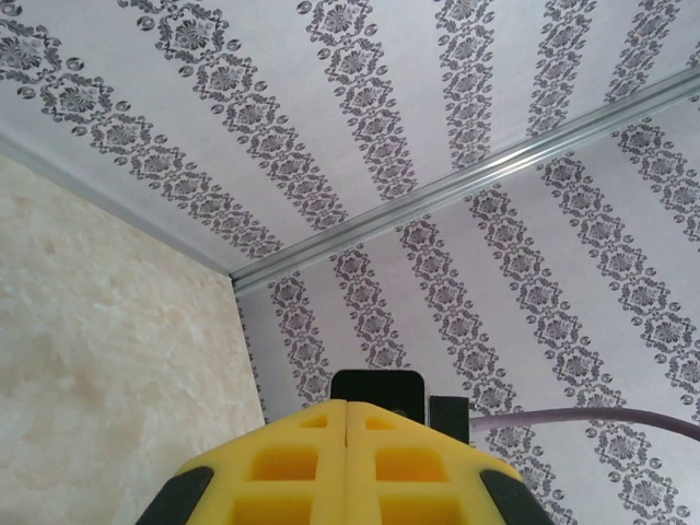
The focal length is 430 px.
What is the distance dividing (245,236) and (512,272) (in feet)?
1.493

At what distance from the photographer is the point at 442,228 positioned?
2.538 feet

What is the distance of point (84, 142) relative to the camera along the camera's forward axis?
18.37 inches

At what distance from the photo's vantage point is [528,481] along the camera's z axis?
61.4cm

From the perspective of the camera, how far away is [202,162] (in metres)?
0.556

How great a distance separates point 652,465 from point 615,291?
24.6cm

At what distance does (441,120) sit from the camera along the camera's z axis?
2.084ft

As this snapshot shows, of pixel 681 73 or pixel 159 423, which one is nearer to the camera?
pixel 159 423

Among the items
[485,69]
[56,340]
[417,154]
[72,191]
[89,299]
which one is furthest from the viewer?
[417,154]

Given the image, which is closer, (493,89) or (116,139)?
(116,139)

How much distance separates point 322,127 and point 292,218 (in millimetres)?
206

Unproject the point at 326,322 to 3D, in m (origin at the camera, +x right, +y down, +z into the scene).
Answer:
(-0.029, 0.101, 0.783)

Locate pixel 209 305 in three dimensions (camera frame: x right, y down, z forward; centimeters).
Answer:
(-20.4, 6.0, 65.8)

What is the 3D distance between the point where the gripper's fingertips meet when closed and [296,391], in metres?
0.693

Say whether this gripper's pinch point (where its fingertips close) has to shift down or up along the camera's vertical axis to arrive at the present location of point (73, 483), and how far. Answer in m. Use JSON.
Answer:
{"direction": "down", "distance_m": 0.135}

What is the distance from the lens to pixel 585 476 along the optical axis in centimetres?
59.7

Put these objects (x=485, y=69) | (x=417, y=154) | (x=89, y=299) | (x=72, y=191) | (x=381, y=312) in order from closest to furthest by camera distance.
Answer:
(x=89, y=299), (x=72, y=191), (x=485, y=69), (x=417, y=154), (x=381, y=312)

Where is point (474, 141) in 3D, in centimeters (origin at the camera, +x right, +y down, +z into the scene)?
(21.8, -20.6, 71.0)

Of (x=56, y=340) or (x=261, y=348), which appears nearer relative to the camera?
(x=56, y=340)

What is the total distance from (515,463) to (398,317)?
0.281m

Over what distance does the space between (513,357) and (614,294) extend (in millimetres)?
181

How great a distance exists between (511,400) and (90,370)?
0.566m

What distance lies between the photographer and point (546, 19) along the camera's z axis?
1.736 feet

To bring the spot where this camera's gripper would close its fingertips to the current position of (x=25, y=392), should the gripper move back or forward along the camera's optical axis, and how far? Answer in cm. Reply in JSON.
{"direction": "forward", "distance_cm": 23.1}

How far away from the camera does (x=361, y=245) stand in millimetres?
810

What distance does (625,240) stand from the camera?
0.678m

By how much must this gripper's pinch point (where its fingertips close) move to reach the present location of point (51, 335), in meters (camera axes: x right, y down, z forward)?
(-0.251, 0.025, 0.272)
